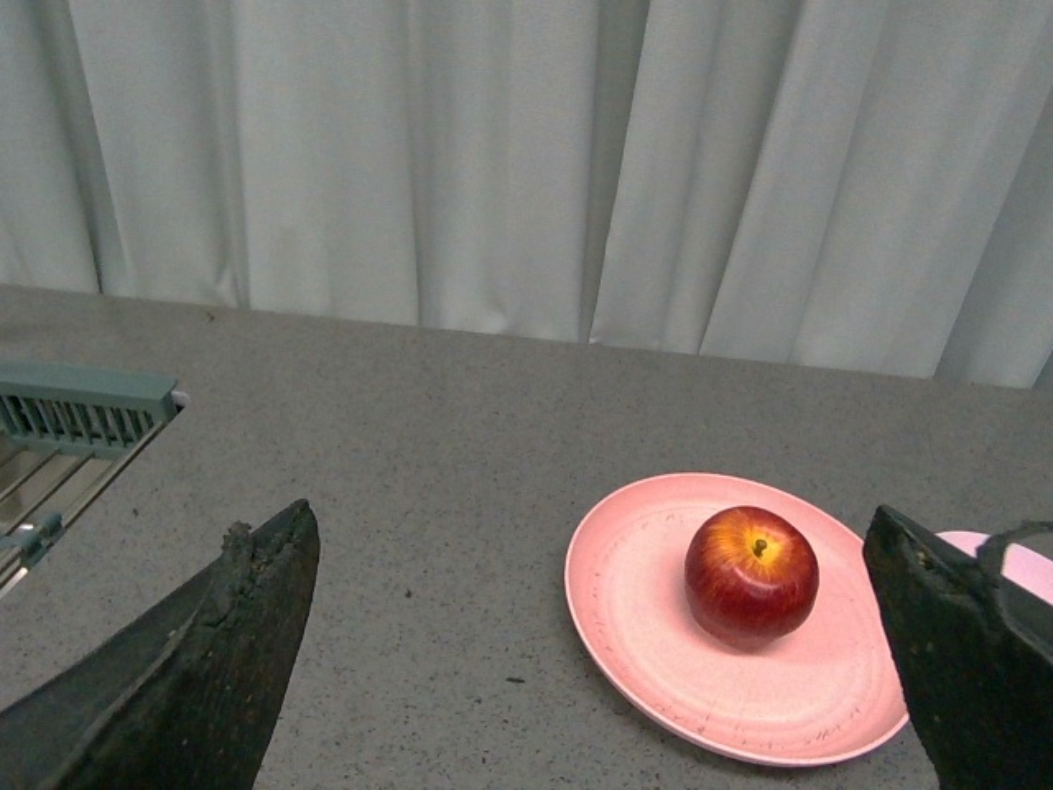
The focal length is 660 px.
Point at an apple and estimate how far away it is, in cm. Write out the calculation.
Pixel: (751, 568)
Edges: (700, 625), (796, 529)
Apparent span = sqrt((796 - 700)^2 + (625 - 529)^2) = 136 px
Real span: about 8.3 cm
Depth = focal length * real span / apparent span = 660 * 8.3 / 136 = 40.3 cm
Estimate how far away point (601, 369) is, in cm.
70.7
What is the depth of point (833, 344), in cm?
73.1
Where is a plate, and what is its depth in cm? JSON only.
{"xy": [816, 698], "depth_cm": 38.5}
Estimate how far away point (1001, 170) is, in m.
0.61
